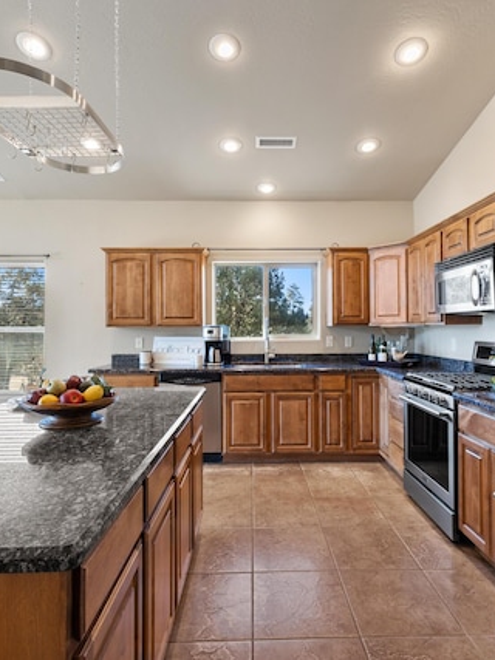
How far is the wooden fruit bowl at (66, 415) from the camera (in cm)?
155.2
